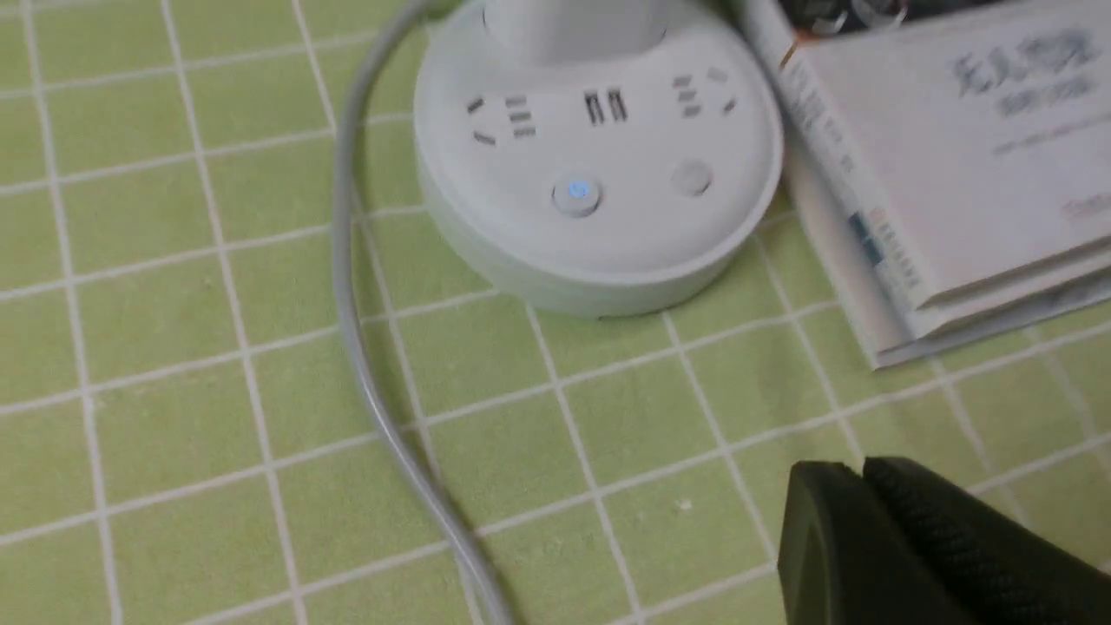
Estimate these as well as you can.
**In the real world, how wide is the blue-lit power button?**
Approx. 1.6 centimetres

